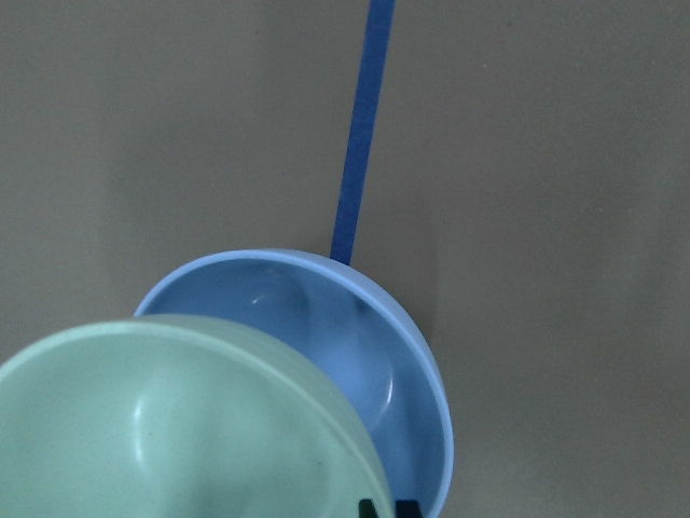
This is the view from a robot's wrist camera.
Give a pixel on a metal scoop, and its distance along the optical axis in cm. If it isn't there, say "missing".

missing

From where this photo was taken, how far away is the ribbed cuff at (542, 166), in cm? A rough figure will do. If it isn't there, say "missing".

missing

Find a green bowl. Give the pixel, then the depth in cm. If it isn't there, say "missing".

(161, 433), 19 cm

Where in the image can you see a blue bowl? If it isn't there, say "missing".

(356, 346)

